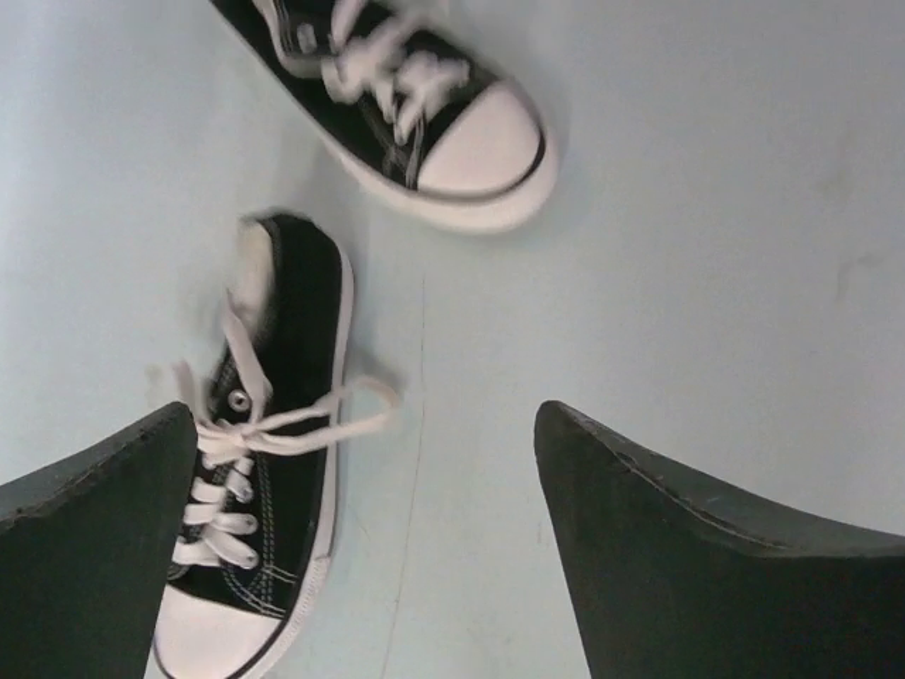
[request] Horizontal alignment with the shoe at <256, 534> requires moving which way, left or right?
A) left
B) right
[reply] A)
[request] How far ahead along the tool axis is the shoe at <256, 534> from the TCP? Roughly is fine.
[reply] 4 cm.
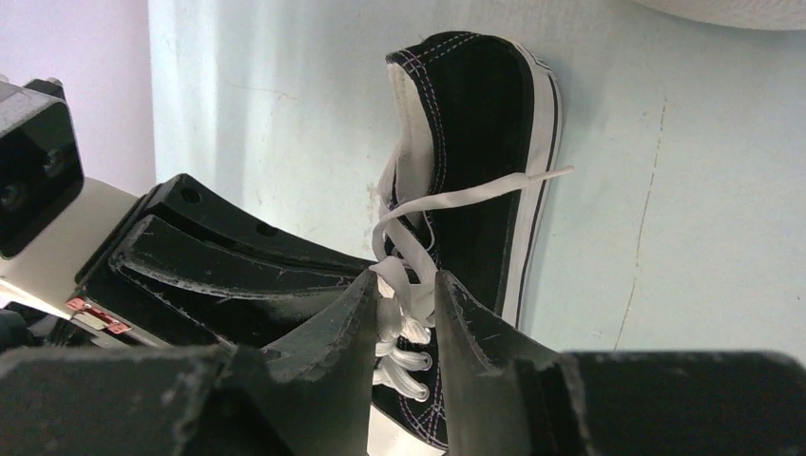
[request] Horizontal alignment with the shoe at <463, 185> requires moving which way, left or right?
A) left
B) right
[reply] B)
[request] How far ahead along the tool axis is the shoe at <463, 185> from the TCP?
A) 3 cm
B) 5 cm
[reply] B)
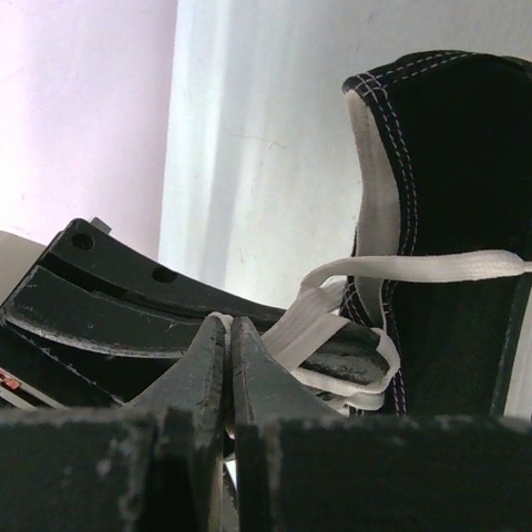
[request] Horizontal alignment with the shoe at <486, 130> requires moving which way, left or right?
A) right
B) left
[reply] A)
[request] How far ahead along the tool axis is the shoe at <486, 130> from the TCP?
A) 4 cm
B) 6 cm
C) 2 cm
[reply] A)
